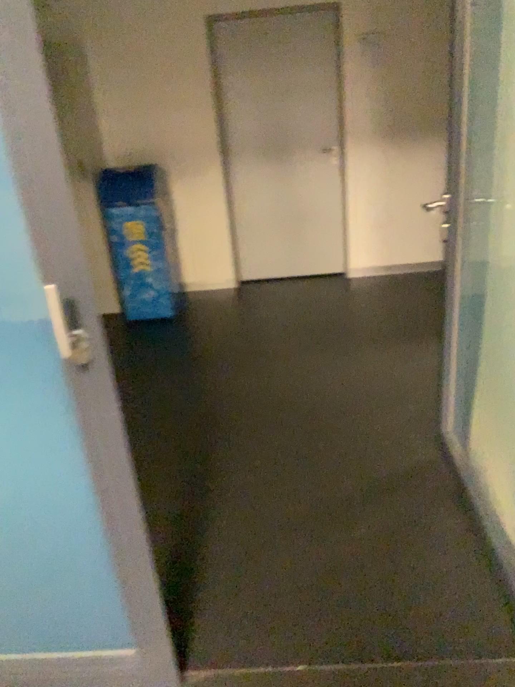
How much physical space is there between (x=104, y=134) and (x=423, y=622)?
13.0 ft

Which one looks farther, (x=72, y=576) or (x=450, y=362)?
(x=450, y=362)

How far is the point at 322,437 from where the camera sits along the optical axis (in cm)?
262

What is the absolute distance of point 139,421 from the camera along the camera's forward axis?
2.91m

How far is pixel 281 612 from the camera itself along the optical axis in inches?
67.9

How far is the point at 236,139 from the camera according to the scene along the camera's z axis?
15.0ft

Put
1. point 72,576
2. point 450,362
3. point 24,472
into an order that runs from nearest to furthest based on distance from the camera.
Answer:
point 24,472, point 72,576, point 450,362

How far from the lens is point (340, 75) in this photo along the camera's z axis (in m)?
4.26

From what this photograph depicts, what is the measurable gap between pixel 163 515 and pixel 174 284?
2.93m

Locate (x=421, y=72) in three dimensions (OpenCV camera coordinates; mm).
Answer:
(1210, -1933, 4211)

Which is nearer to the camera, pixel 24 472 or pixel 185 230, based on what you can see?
pixel 24 472

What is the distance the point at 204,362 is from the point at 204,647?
2.04m

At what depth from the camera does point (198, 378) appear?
3322mm

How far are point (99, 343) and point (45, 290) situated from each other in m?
0.17

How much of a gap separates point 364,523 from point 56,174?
1.61 m

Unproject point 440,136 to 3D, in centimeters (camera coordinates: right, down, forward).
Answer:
(141, -153, 440)

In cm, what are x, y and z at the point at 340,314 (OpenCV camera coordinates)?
(60, -16, 407)

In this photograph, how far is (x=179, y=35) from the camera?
13.8ft

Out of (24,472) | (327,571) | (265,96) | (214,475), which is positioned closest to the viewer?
(24,472)

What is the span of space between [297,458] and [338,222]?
9.11 ft

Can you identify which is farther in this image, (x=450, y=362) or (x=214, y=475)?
(x=214, y=475)

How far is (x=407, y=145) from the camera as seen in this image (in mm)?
4418

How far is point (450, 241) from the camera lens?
6.57 feet
